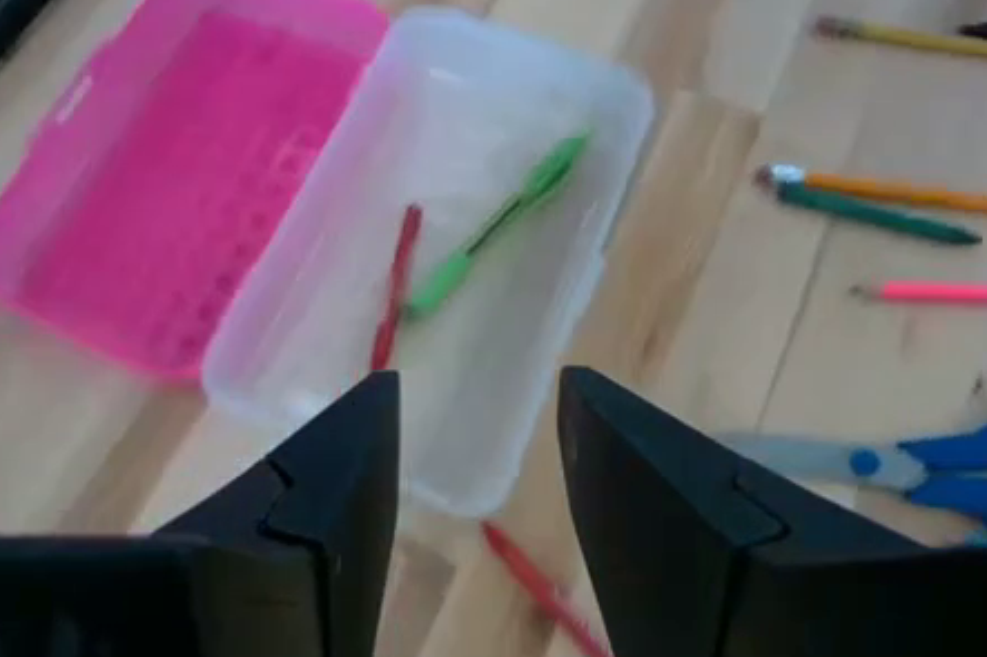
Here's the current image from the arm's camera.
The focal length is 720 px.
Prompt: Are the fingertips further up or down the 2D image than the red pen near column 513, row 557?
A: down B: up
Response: B

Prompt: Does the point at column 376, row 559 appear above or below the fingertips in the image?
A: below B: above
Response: A

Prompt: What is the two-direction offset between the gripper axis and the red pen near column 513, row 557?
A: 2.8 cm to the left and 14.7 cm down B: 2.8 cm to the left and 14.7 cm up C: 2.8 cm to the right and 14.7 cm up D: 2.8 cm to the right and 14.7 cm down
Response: D

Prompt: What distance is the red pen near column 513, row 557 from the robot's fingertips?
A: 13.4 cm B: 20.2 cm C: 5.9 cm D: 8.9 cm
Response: B

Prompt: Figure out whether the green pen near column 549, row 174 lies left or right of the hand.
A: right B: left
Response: A

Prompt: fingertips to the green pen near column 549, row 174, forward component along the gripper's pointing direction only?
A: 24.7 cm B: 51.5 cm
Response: A

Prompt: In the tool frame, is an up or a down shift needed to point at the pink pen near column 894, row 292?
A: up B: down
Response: B

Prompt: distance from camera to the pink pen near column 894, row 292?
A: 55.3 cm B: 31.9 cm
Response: B

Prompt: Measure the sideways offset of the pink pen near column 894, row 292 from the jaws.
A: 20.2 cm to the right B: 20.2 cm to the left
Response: A

